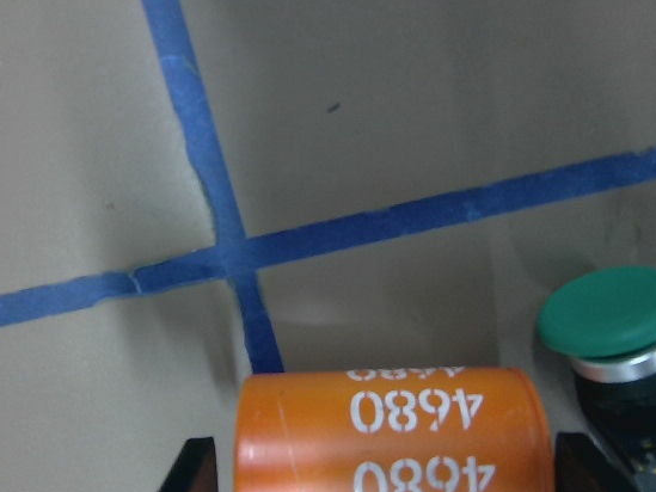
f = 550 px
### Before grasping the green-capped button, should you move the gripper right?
Yes.

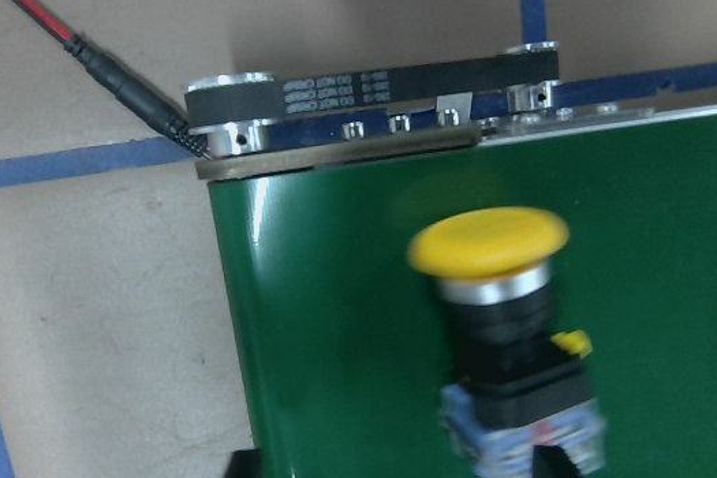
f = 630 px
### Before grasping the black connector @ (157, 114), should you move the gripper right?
No.

